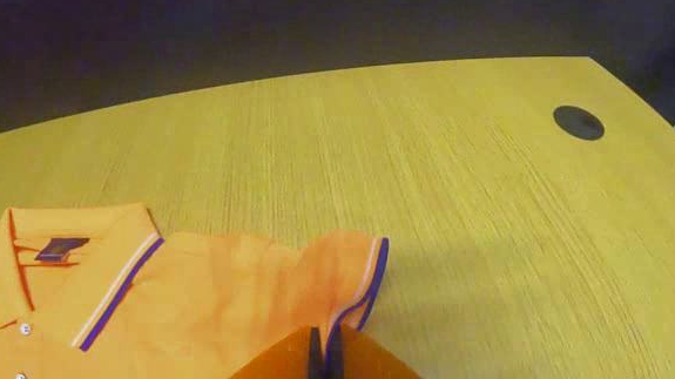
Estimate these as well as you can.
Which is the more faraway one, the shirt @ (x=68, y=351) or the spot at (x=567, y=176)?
The spot at (x=567, y=176)
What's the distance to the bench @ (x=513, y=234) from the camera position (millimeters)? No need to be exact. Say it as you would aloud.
Two hundred fourteen millimetres
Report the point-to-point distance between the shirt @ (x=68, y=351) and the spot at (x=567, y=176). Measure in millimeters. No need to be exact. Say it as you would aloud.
Three hundred fifty-eight millimetres
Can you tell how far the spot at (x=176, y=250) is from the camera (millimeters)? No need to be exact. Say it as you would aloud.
Two hundred twenty millimetres
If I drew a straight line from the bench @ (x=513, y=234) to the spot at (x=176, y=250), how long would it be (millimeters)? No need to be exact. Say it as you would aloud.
Two hundred ten millimetres
